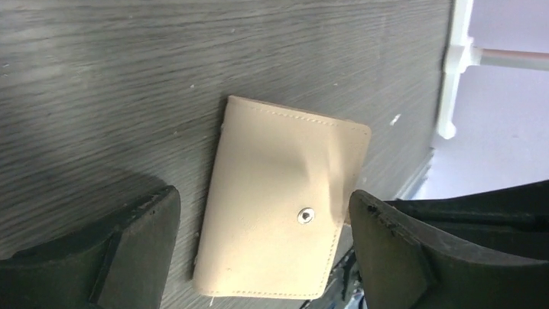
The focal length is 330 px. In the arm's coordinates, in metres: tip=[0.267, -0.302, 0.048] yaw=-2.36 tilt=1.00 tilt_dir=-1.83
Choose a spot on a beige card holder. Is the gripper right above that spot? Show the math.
Beige card holder: at (291, 151)
Where the gripper would land: (232, 181)
Offset right in the image: about 0.023 m
Offset up in the image: about 0.013 m
Image right, in the arm's axes = (cos(yaw), sin(yaw)) = (cos(-2.36), sin(-2.36)) = (-0.710, -0.704)
Image up, in the arm's axes = (-sin(yaw), cos(yaw)) = (0.704, -0.710)
Move = offset right * image right + offset up * image up = 0.023 * (-0.710, -0.704) + 0.013 * (0.704, -0.710) = (-0.007, -0.025) m
Target = tip + move = (0.267, -0.302) + (-0.007, -0.025) = (0.260, -0.327) m
Distance to move = sqrt((-0.007)^2 + (-0.025)^2) = 0.026 m
Lined up (within 0.02 m)? 0.026 >= 0.02, so no
